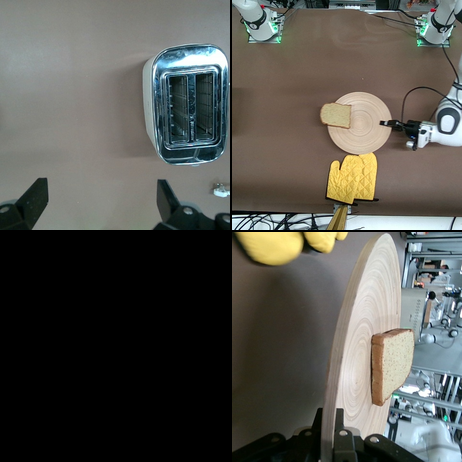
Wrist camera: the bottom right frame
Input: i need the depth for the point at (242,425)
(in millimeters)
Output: 184
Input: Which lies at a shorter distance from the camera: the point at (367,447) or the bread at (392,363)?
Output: point at (367,447)
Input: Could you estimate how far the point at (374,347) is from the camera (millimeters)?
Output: 226
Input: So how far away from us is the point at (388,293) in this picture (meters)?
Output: 0.242
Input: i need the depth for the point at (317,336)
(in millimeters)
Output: 304
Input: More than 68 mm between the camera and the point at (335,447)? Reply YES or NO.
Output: YES
